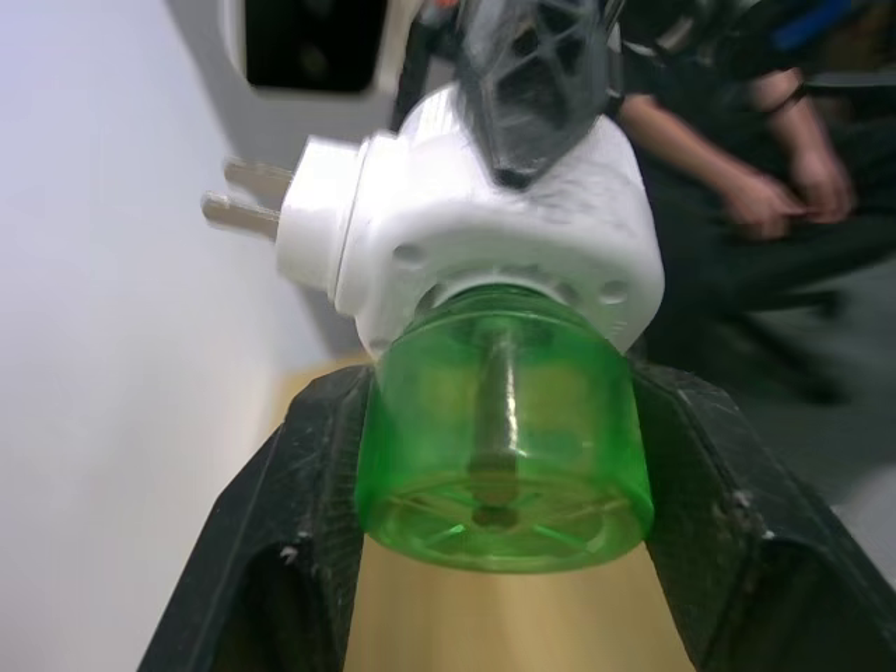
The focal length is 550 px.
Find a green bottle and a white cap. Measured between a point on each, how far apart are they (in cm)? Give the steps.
Green bottle: at (501, 461), depth ≈ 6.5 cm
White cap: at (315, 210), depth ≈ 9.0 cm
Difference in the image plane ≈ 4.5 cm
Depth difference = 9.0 − 6.5 = 2.5 cm
Distance = √(difference in the image plane² + depth difference²) = √(4.5² + 2.5²) = 5.1 cm
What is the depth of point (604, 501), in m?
0.07
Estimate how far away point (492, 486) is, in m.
0.07
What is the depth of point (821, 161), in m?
0.90
